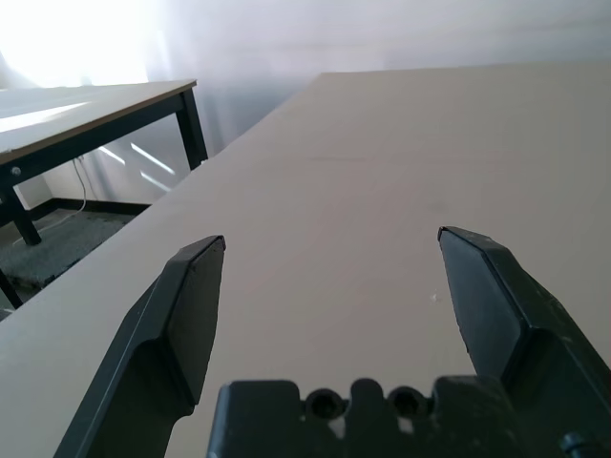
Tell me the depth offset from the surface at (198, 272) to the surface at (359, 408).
Close to -3.9 centimetres.

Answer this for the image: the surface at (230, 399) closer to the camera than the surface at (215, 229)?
yep

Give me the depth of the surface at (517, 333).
That's 7.6 centimetres.

